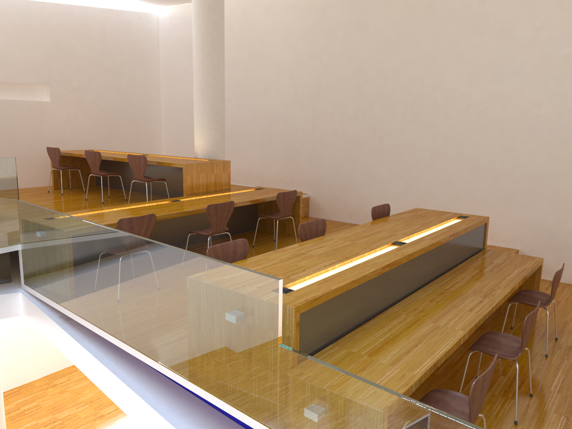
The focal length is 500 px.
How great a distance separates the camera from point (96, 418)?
7438 millimetres

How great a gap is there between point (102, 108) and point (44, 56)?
4.14 feet

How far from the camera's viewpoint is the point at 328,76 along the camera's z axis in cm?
740

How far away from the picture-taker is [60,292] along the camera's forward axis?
3956mm

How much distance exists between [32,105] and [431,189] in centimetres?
629

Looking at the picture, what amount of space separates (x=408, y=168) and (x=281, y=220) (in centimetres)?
189

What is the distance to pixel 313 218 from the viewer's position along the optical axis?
25.7 feet

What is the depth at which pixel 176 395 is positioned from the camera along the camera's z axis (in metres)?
3.23

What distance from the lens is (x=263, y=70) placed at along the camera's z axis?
813 centimetres

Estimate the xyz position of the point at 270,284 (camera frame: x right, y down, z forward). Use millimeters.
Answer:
(-72, 326, 2306)

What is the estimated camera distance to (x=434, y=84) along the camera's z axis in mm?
6435

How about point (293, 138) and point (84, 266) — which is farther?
point (293, 138)

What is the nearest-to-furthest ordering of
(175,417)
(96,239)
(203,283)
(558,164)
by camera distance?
(203,283)
(175,417)
(96,239)
(558,164)

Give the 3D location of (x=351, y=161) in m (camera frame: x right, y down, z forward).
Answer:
(0.97, -0.79, 7.35)

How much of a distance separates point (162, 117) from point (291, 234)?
4.69 metres

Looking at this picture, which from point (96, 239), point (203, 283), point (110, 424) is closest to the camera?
point (203, 283)

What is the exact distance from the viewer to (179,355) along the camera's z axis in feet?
9.53

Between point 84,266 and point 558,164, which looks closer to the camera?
point 84,266

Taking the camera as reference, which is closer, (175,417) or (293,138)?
(175,417)

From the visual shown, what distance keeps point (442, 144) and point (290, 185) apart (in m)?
2.59

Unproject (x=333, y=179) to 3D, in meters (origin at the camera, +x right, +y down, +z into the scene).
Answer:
(0.72, -0.53, 7.59)

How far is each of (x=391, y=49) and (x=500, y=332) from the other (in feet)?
14.8

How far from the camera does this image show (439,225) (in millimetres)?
4479
